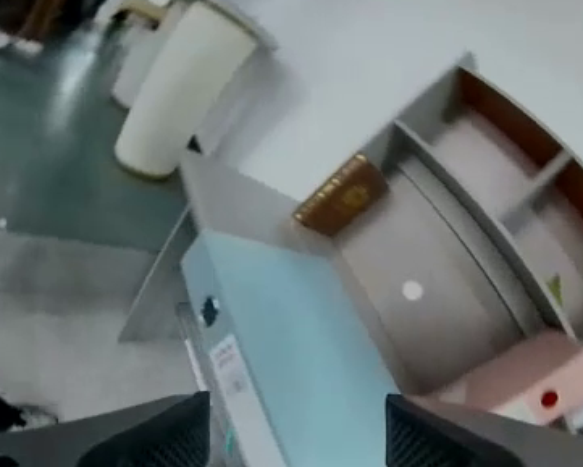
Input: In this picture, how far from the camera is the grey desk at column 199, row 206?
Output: about 14.7 inches
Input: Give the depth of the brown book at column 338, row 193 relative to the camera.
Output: about 22.5 inches
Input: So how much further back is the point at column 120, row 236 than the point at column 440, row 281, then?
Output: about 8.9 inches
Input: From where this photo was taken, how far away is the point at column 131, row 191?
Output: about 35.4 inches
